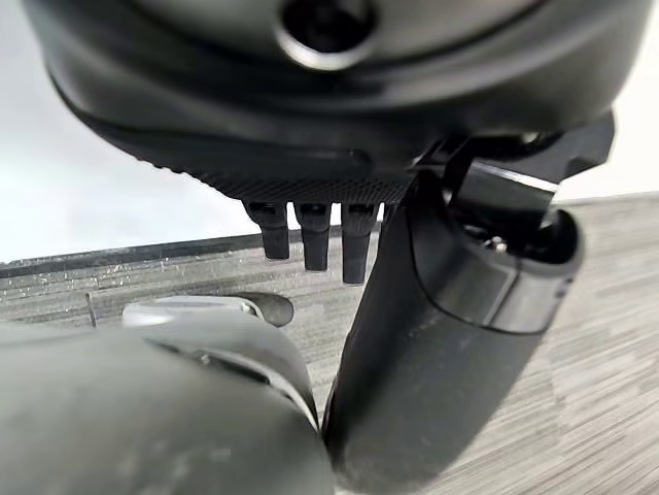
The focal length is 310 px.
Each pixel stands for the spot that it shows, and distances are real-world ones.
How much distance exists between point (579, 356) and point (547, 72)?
3.414ft

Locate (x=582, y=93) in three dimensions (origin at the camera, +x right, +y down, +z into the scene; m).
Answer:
(0.033, -0.023, 0.043)

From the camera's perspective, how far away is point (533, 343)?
60 millimetres

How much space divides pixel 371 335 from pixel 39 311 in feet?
2.11

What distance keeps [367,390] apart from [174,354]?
0.08 meters

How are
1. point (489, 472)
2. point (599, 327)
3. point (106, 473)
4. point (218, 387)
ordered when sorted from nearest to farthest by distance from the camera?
point (106, 473) < point (218, 387) < point (489, 472) < point (599, 327)

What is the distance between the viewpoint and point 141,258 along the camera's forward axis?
0.48 meters

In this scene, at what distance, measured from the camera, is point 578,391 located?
0.83 meters

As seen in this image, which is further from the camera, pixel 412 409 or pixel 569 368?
pixel 569 368

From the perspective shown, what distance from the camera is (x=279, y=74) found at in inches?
1.76

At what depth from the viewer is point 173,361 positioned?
0.11 m

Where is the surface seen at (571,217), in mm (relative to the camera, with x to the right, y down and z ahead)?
(44, -8, 61)

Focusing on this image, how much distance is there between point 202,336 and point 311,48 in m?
0.15

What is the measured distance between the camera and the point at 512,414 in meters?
0.74

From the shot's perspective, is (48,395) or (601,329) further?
(601,329)

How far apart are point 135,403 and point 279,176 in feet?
0.24

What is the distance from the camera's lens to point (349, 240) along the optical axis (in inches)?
5.34

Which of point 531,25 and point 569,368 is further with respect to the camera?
point 569,368

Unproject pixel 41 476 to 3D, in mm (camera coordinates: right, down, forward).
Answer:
(-61, 44, 61)

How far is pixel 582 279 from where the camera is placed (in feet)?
2.84

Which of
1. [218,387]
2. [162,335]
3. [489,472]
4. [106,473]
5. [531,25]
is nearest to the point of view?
[531,25]

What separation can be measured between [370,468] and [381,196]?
0.07 metres

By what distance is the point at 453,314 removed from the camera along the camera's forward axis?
0.186 feet
